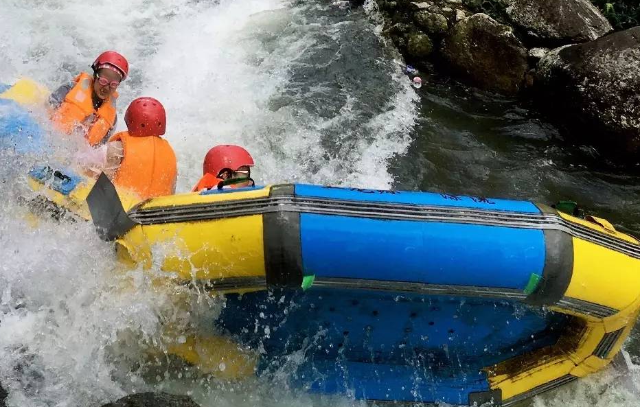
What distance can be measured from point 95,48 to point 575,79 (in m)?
4.63

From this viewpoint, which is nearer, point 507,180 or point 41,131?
point 41,131

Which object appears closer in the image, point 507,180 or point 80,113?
point 80,113

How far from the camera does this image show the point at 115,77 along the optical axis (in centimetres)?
464

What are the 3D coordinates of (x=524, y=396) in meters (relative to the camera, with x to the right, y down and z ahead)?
(1.11, 1.05, 3.58)

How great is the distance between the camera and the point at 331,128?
5664mm

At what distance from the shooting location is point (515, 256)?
9.65ft

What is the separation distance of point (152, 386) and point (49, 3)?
5263mm

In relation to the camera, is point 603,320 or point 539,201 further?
point 539,201

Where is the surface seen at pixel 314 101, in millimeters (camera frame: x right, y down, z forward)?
(-51, -974, 5992)

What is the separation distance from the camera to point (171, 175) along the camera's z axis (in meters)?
3.90

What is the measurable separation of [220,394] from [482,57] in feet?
14.1

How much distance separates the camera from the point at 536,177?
5.39 metres

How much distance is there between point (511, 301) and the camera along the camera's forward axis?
3049 millimetres

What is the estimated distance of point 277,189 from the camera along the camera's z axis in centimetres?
301

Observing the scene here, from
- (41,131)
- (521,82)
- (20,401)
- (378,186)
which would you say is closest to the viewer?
(20,401)

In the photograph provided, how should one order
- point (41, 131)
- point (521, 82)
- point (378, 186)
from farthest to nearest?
1. point (521, 82)
2. point (378, 186)
3. point (41, 131)

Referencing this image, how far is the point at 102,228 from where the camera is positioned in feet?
10.1

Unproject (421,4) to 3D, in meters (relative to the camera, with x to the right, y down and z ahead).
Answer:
(1.05, -2.08, 6.61)

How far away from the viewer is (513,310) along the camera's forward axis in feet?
10.7

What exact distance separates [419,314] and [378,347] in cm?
35

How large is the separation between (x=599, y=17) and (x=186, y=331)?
4.95 m

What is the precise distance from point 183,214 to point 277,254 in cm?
51
